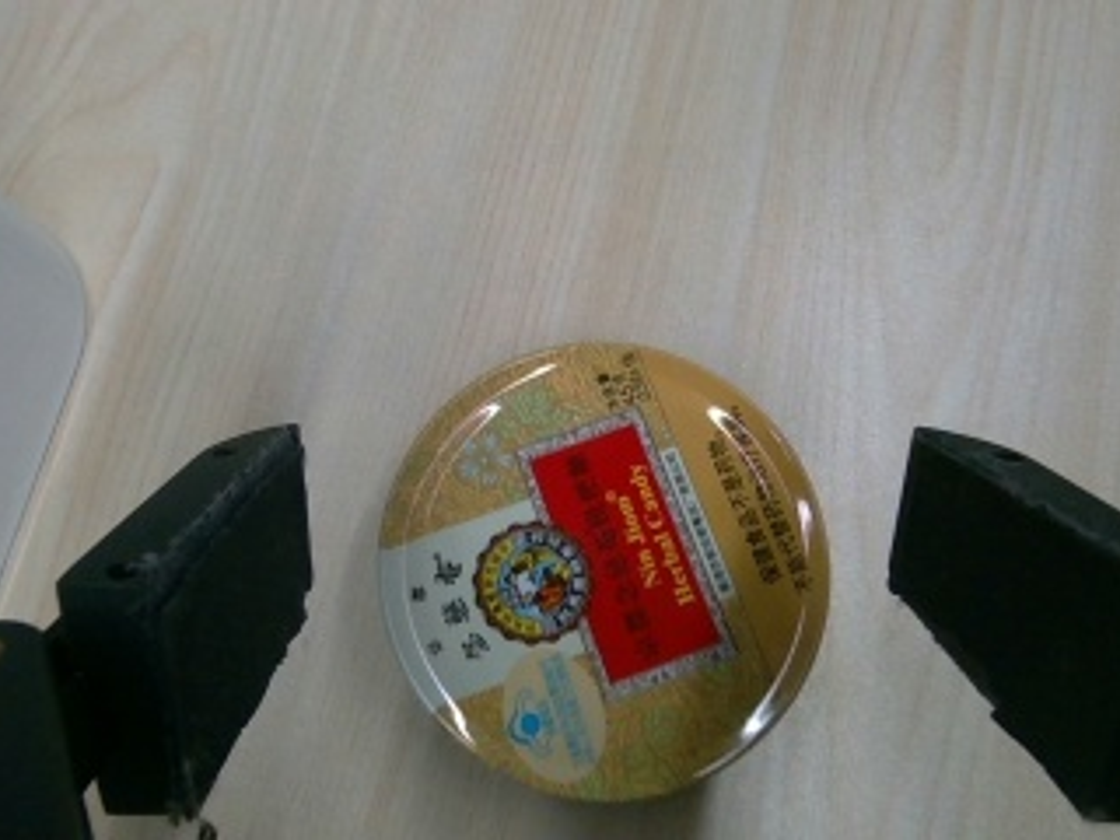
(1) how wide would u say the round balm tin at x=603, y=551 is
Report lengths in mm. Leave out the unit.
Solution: 69
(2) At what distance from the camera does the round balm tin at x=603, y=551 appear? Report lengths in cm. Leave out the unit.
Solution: 11.7
